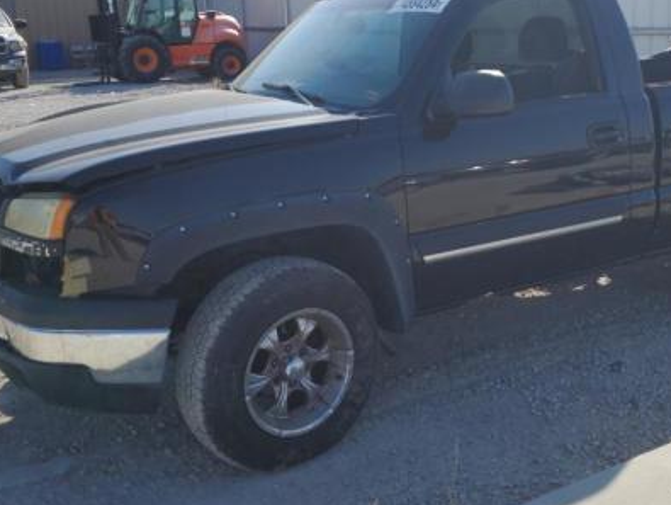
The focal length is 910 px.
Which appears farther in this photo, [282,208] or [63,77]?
[63,77]

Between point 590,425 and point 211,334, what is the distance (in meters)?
1.74

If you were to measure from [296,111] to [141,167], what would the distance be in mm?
828

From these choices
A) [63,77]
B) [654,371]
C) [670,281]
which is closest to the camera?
[654,371]

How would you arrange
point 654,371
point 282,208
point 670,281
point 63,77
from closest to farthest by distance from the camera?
point 282,208 < point 654,371 < point 670,281 < point 63,77

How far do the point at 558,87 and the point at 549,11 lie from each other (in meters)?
0.39

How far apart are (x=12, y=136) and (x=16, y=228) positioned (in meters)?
0.83

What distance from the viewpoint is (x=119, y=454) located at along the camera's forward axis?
4.00 meters

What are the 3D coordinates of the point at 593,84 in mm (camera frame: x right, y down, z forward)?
(1298, -845, 4493)

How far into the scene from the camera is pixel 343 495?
3575 mm

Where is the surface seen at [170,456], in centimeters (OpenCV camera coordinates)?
(-70, 86, 398)

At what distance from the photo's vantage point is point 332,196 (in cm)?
365

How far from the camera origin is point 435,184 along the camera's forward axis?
3922 mm

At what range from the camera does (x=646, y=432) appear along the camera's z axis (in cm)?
395

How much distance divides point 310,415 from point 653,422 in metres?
1.54

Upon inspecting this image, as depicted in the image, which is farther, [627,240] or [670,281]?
[670,281]

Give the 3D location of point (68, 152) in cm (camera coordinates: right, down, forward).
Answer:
(-106, -40, 369)

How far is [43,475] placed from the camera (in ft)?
12.7

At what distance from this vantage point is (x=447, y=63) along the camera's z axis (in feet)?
13.2

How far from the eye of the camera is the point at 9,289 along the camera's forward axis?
11.7 feet

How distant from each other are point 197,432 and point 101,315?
0.60m

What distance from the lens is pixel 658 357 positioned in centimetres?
472

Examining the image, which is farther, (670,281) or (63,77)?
(63,77)
